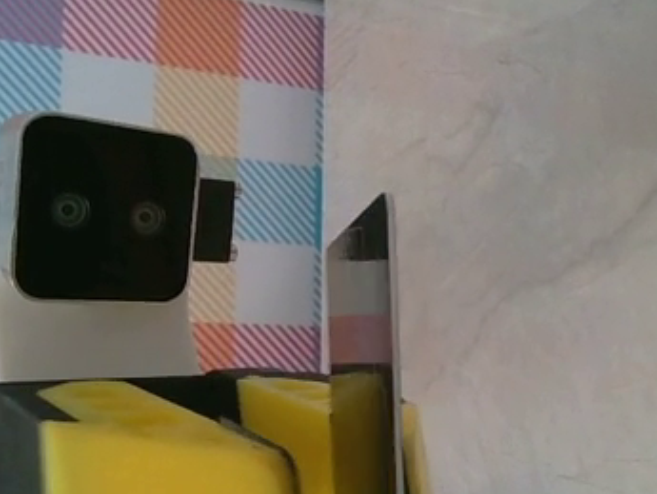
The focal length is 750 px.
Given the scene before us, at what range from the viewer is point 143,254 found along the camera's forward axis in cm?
18.7

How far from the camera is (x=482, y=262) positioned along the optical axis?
0.468m

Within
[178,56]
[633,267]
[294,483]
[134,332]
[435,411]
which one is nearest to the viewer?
[294,483]

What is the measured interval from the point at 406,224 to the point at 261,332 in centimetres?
27.1

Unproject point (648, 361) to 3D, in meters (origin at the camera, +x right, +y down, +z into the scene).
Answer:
(0.145, 0.052, 0.326)

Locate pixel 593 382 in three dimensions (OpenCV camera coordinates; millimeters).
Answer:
(132, 67, 360)

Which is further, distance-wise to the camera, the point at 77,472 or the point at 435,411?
the point at 435,411

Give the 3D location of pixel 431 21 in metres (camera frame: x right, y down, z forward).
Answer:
(0.077, -0.164, 0.563)

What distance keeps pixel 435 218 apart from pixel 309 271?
301 millimetres

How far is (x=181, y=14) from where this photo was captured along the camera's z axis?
814 mm

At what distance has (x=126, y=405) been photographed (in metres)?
0.131

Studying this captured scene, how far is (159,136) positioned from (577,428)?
0.274 m

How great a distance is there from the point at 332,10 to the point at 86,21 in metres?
0.243

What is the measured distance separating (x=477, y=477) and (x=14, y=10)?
61.6 cm

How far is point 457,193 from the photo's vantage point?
505mm

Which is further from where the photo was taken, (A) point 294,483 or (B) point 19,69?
(B) point 19,69

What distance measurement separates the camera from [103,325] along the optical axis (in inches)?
7.25

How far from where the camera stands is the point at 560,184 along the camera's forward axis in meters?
0.400

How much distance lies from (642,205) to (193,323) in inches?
20.48

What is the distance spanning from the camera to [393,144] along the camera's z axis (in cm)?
61.2

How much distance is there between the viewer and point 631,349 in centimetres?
33.8

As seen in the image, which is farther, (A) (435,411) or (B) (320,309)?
(B) (320,309)

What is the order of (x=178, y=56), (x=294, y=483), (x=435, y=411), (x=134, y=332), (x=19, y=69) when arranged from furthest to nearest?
(x=178, y=56) > (x=19, y=69) > (x=435, y=411) > (x=134, y=332) > (x=294, y=483)
